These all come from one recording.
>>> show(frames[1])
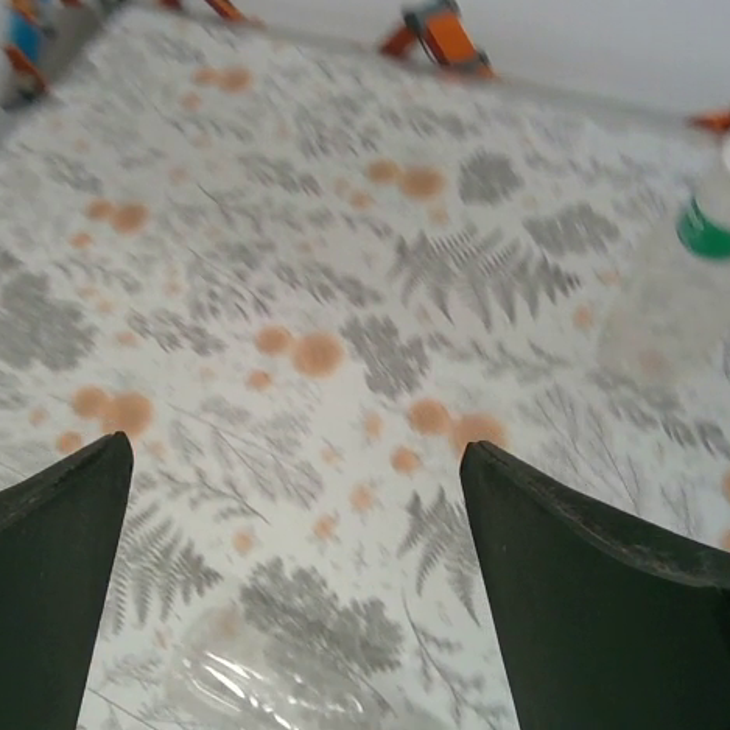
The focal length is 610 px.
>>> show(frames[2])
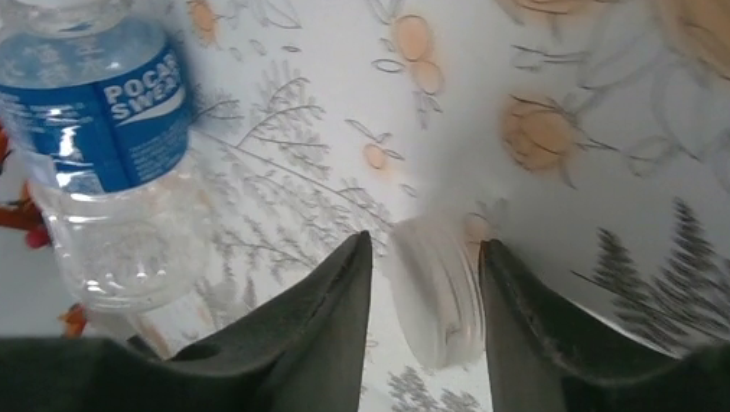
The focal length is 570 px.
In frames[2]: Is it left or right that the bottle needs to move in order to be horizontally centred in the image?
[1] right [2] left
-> [1] right
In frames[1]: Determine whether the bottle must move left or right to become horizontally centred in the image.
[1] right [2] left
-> [2] left
